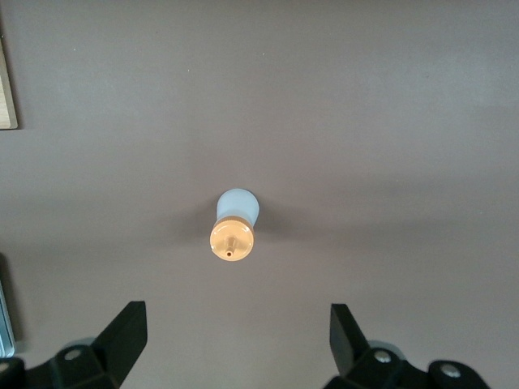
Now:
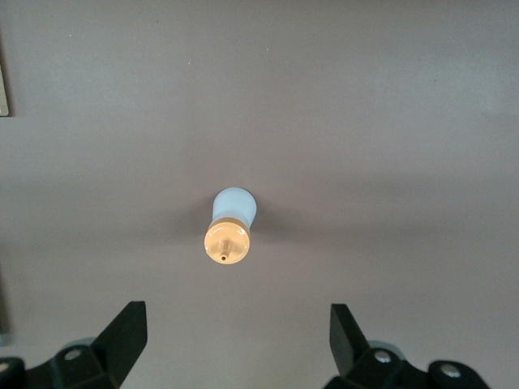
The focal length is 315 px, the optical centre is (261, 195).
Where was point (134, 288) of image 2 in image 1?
[143, 291]
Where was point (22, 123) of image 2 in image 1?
[30, 135]
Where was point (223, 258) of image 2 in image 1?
[228, 255]
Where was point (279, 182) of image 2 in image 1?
[280, 182]
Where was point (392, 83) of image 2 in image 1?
[385, 80]
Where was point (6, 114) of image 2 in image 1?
[15, 127]
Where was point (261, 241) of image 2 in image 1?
[265, 239]
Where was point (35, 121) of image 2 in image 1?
[43, 133]
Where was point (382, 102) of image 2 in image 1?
[376, 100]
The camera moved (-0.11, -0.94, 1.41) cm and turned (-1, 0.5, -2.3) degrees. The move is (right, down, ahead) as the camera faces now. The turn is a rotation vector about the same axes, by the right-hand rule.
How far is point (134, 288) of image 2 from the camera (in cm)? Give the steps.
In image 1: (143, 291)
Lens distortion: small
Without the rotation = (143, 291) rotated by (1, -0.5, 2.3) degrees = (137, 280)
Disparity in y = 280 - 288 = -8 px, too small to triangulate
Depth ≈ 54.9 cm
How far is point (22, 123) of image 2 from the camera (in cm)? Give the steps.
In image 1: (30, 135)
Lens distortion: small
Without the rotation = (30, 135) rotated by (1, -0.5, 2.3) degrees = (28, 119)
Disparity in x = 28 - 22 = 6 px, too small to triangulate
Depth ≈ 48.2 cm
